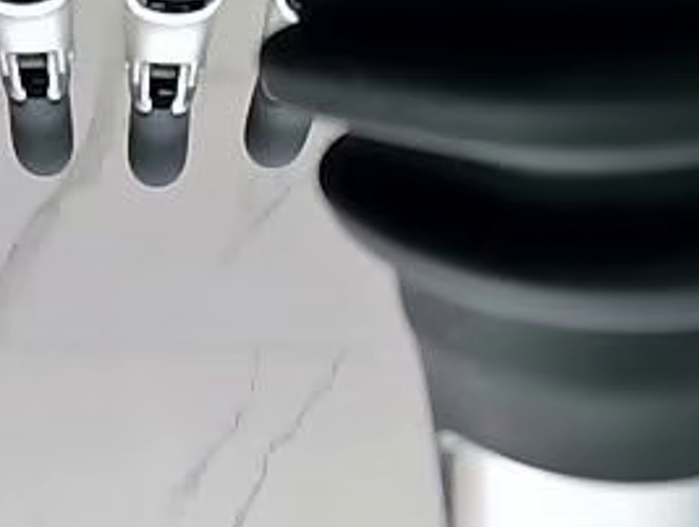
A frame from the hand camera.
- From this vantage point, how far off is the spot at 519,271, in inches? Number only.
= 2.7
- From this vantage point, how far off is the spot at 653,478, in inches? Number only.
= 3.5
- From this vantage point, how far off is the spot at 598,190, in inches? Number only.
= 2.6
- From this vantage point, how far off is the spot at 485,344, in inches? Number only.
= 3.0
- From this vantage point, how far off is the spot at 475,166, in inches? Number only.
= 2.7
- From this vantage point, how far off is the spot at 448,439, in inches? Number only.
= 3.5
